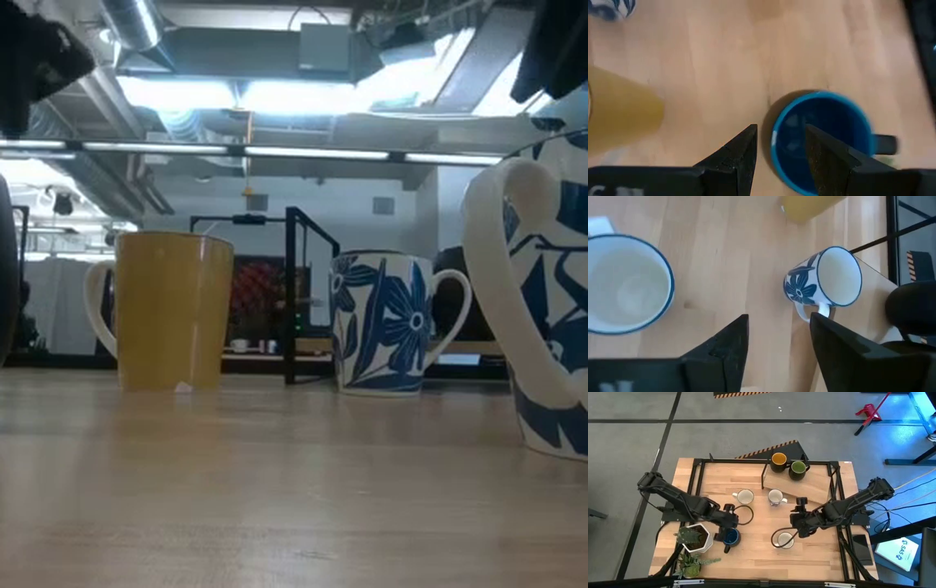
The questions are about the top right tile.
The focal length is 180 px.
What's the fingertip-to-target distance if the target is the handle seen at 884,144, in millimeters? No need to be exact. Tell me briefly.
My estimate: 229 mm.
